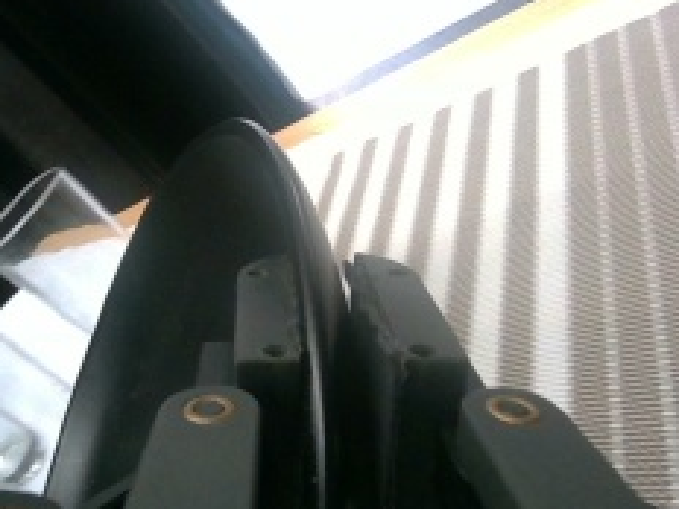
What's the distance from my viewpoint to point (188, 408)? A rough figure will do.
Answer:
Approximately 7 cm
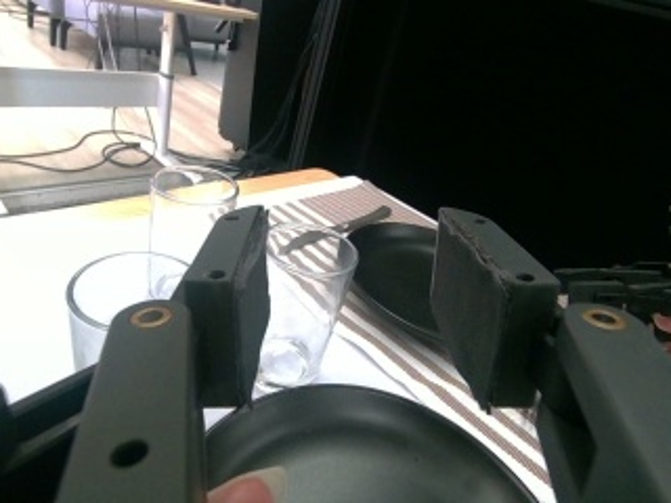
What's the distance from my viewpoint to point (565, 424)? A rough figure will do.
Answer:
Approximately 7 cm
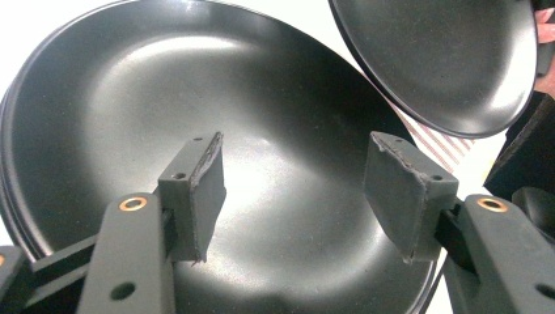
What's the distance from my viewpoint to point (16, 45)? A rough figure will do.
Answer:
Approximately 15 cm
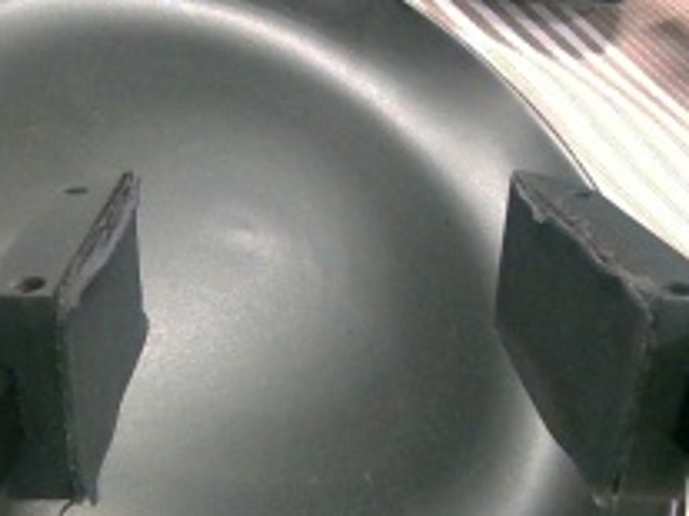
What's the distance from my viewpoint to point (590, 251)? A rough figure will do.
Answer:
Approximately 9 cm
